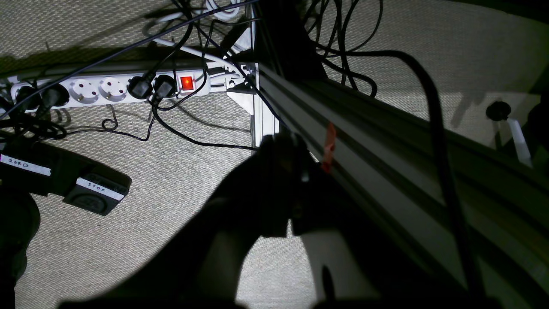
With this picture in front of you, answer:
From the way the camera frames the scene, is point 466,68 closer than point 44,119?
No

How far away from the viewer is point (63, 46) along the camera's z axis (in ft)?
1.452

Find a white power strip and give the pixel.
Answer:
(107, 87)

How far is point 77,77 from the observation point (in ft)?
1.390

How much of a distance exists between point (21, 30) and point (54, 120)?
0.596 feet

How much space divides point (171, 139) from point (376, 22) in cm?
61.7

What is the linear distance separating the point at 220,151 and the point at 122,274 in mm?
586

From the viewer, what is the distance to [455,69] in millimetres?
743

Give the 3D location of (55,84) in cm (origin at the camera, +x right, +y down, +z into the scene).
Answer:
(-40.5, -13.1, 41.4)

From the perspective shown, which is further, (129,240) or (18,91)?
(129,240)

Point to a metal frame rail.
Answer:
[385, 141]

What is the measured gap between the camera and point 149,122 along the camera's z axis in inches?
22.17

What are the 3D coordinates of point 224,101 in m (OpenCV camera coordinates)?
(-0.136, -0.140, 0.586)

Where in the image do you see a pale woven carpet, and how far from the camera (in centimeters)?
(171,180), 65.9 centimeters

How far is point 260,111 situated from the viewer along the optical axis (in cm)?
57.4

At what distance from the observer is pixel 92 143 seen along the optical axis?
55.2 cm

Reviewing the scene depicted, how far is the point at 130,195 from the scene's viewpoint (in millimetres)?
650

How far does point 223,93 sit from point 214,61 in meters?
0.120

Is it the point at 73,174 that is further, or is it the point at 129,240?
the point at 129,240

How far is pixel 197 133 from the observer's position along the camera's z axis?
0.608m
